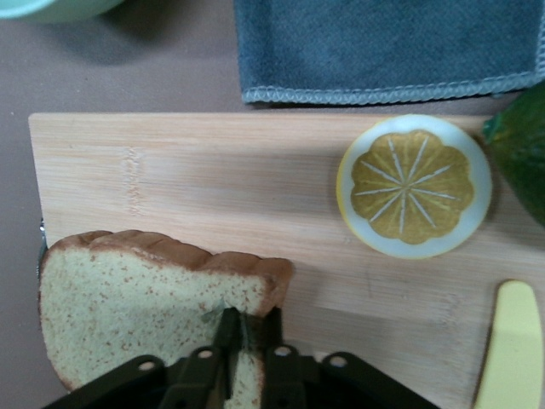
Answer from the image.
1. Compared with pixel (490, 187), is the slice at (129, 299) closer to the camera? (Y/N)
N
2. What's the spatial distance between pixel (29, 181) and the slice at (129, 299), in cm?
11.7 cm
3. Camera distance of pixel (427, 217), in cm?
13.2 cm
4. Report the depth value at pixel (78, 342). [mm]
182 mm
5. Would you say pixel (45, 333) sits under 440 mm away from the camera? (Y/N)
Y
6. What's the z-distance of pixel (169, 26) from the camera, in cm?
16.3 cm
